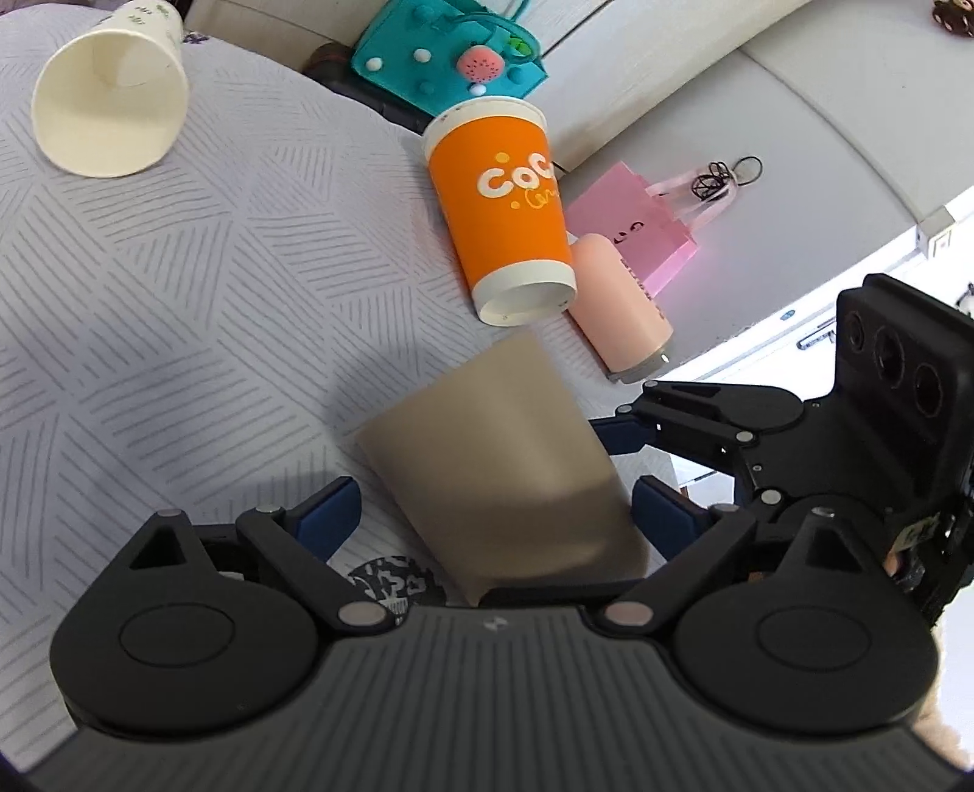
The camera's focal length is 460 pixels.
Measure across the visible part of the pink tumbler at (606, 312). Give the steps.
Physical size ≈ 5.8 cm
Endpoints: (580, 329), (644, 289)
Apparent size = √((644 - 580)² + (329 - 289)²) = 75 px
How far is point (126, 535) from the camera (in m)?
0.095
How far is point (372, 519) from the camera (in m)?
0.161
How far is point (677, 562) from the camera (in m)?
0.072
